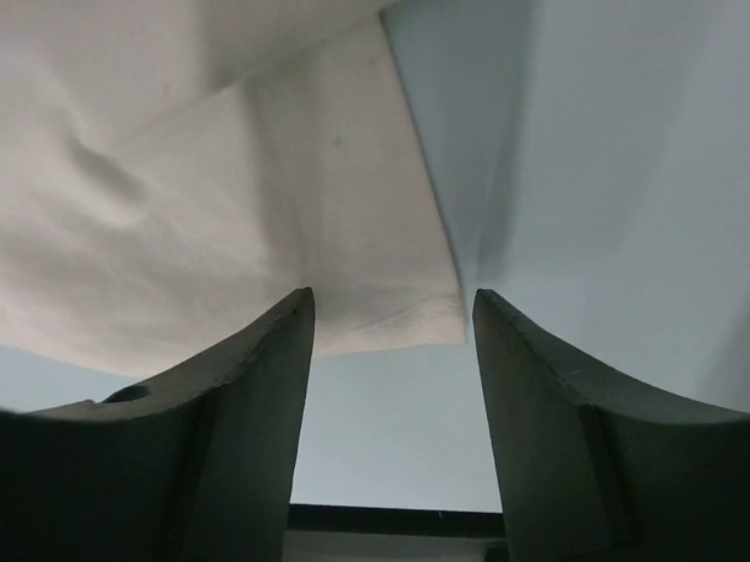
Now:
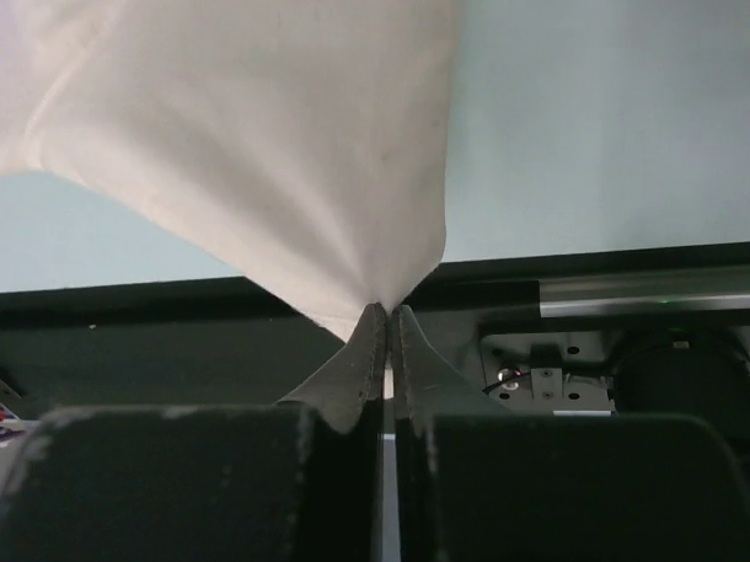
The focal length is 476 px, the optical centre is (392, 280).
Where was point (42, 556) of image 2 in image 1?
on the gripper
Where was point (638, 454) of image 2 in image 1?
on the gripper
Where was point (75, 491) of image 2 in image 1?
on the gripper
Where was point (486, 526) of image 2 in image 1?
on the gripper
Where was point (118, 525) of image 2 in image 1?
on the gripper
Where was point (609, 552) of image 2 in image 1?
on the gripper
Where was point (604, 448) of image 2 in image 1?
on the gripper
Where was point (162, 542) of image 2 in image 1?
on the gripper
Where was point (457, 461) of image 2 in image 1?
on the gripper
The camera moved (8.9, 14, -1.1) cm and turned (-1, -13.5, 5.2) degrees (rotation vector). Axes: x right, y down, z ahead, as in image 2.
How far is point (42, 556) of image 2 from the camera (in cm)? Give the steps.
Same point in image 1: it moves with the camera, so can't triangulate
Estimated depth ~ 3.1 cm
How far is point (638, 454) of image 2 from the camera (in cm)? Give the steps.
Same point in image 1: it moves with the camera, so can't triangulate
Estimated depth ~ 3.5 cm
